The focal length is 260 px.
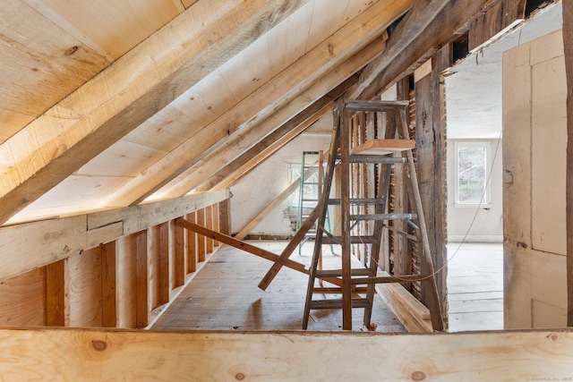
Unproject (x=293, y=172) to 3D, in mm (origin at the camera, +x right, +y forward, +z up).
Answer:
(139, 5449, 389)

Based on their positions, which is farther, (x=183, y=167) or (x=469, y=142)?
(x=469, y=142)

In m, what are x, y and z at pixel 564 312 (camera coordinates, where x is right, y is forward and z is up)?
(1.06, 1.00, -0.46)

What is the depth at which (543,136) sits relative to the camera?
1072mm

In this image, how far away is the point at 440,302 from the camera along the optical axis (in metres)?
1.80

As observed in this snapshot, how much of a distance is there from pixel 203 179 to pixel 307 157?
3.02 metres

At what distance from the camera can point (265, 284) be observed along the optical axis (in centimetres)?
247

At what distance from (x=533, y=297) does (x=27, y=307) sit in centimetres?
226

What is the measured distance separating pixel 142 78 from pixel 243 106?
824 millimetres

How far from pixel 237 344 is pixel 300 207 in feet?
12.6

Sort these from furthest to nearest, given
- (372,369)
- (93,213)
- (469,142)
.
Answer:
(469,142) → (93,213) → (372,369)

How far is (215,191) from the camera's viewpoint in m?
4.09

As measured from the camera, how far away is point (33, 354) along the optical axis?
0.60 metres

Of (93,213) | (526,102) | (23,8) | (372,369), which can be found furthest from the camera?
(93,213)

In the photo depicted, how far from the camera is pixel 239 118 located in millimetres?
1445

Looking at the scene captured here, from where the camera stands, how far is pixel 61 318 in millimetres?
1314

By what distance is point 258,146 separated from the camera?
3111mm

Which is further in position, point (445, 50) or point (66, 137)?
point (445, 50)

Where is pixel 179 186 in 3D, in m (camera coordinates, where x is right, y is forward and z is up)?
(-1.00, 2.47, 0.04)

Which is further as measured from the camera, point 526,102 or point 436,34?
point 436,34

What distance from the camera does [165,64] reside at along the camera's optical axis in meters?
0.65

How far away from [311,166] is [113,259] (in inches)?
139

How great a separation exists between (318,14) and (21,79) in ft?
3.29
